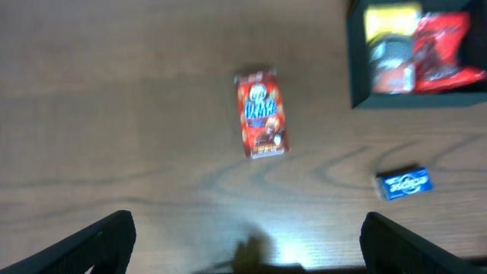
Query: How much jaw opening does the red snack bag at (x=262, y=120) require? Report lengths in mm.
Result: Approximately 77 mm.
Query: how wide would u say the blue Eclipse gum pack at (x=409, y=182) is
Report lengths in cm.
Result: Somewhere near 3.9 cm.
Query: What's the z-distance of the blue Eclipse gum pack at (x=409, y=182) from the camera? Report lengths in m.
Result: 0.409 m, roughly.
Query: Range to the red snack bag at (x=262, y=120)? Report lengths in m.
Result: Looks like 0.422 m.
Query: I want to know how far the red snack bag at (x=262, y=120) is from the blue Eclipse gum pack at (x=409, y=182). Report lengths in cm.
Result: That's roughly 26.6 cm.
